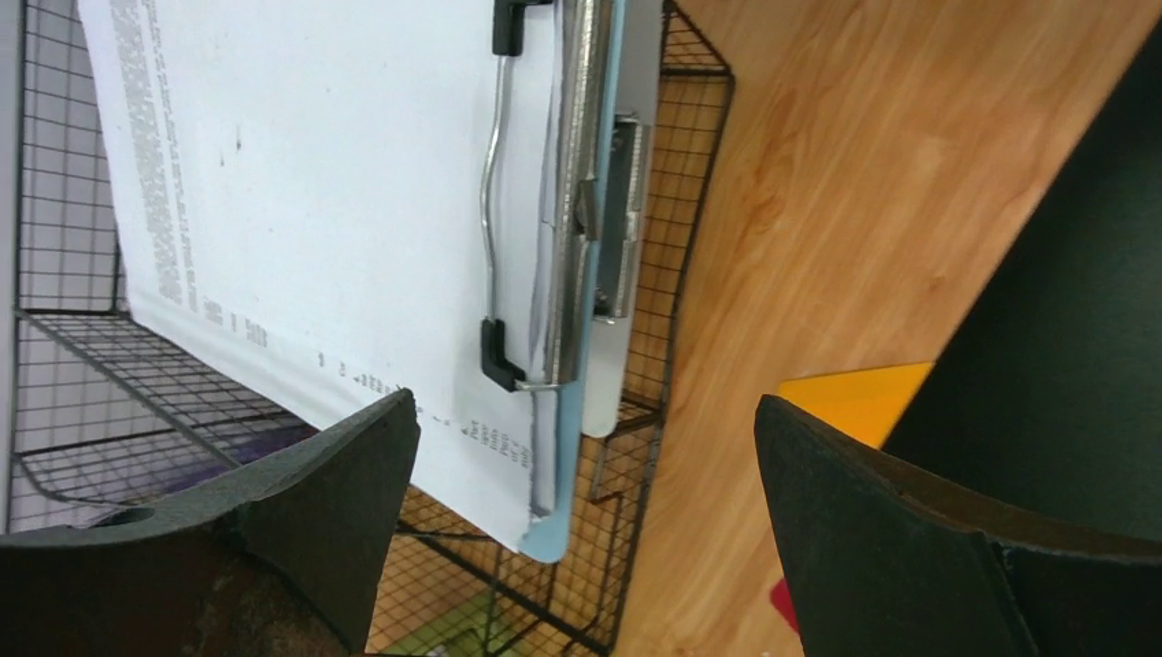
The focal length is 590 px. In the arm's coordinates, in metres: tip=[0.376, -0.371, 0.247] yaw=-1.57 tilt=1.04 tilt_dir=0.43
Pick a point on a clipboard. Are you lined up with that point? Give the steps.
Clipboard: pixel (343, 205)
Spot straight below the gripper: (817, 370)
Offset right in the picture ≈ -0.091 m
Offset up in the picture ≈ 0.059 m
Picture right, in the arm's axes = (cos(yaw), sin(yaw)) = (cos(-1.57), sin(-1.57)) = (0.001, -1.000)
Picture up, in the arm's axes = (-sin(yaw), cos(yaw)) = (1.000, 0.001)
Move = offset right × picture right + offset up × picture up = -0.091 × (0.001, -1.000) + 0.059 × (1.000, 0.001) = (0.059, 0.091) m
New position = tip + move = (0.376, -0.371) + (0.059, 0.091) = (0.435, -0.280) m
Length of the move = √(0.059² + 0.091²) = 0.108 m
Lined up (within 0.02 m)? 0.108 ≥ 0.02, so no
